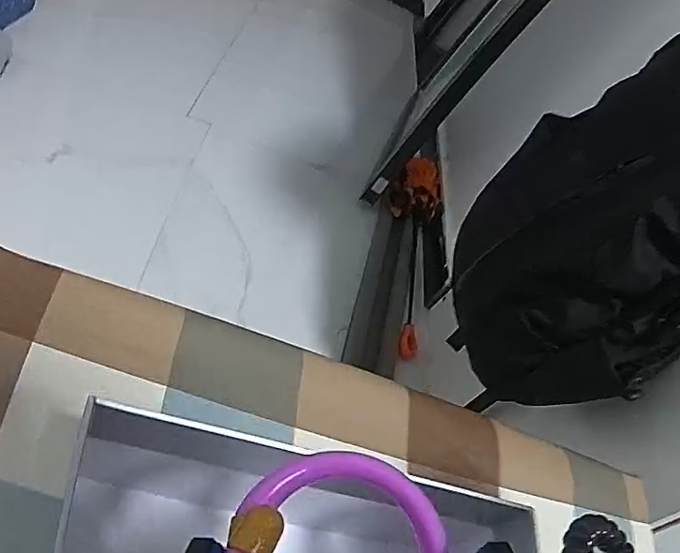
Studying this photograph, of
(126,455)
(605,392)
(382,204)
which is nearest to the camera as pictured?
(126,455)

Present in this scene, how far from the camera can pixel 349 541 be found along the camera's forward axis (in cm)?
22.8

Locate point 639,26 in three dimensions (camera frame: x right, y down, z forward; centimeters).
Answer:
(47.4, -44.0, 79.9)

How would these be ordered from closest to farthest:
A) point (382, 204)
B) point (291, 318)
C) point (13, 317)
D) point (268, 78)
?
point (13, 317)
point (291, 318)
point (382, 204)
point (268, 78)

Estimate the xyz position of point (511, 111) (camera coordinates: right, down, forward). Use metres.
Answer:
(0.335, -0.344, 1.095)

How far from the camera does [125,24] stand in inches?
47.55

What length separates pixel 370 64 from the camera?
5.454ft

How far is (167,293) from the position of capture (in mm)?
804

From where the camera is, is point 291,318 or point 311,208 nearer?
point 291,318

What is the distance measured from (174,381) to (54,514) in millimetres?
82

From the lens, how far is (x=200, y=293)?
2.743 feet

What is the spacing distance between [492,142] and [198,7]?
865 mm

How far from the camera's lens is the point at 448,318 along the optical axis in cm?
94.9

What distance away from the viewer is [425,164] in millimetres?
1220

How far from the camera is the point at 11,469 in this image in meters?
0.184

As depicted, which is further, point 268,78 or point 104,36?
point 268,78

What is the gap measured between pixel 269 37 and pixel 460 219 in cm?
77.7

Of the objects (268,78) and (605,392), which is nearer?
(605,392)

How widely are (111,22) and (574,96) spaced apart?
3.256 feet

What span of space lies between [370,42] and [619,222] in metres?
1.520

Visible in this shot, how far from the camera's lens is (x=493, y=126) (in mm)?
1147

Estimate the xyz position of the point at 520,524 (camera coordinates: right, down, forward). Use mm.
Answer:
(78, 102, 220)

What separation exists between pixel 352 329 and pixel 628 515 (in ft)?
2.022
